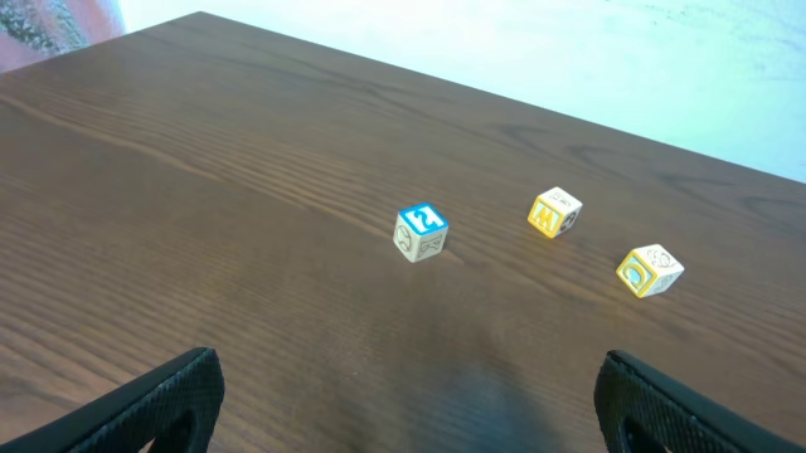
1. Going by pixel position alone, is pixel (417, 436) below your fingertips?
yes
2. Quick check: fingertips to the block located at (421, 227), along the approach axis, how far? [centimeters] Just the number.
20.1
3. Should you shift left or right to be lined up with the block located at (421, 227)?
right
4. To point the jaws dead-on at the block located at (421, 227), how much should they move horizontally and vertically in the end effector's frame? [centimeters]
1.1 to the right and 6.1 down
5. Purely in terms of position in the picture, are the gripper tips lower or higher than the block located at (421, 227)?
lower
